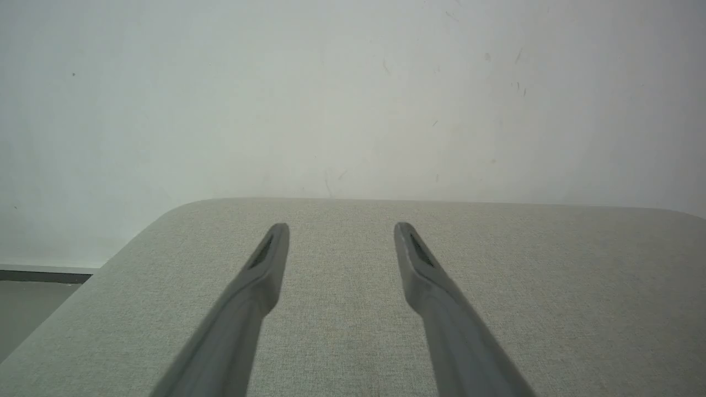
Operator: Say which is nearer to the lens: the spot at pixel [262, 71] or the spot at pixel [201, 269].
Robot: spot at pixel [201, 269]
Operator: Say which is nearer to the lens: the spot at pixel [324, 60] or the spot at pixel [242, 171].
Robot: spot at pixel [324, 60]
Operator: Say which is nearer to the lens: the spot at pixel [187, 38] or the spot at pixel [590, 171].
Robot: spot at pixel [187, 38]
Operator: Camera-to-spot at pixel [461, 135] range, in centimeters? Leave out the unit.
Robot: 61.4
Operator: how far the spot at pixel [324, 60] from the spot at pixel [187, 38]
Give it in centimeters. Leave out the unit.
Robot: 27.4
Operator: How far does the spot at pixel [242, 171] sit from the spot at pixel [590, 171], in centimeters? Leave out the unit.
Robot: 85.1
Operator: The spot at pixel [262, 71] to the spot at pixel [201, 269], how far, in centimeters? Leave out the unit.
Robot: 41.1
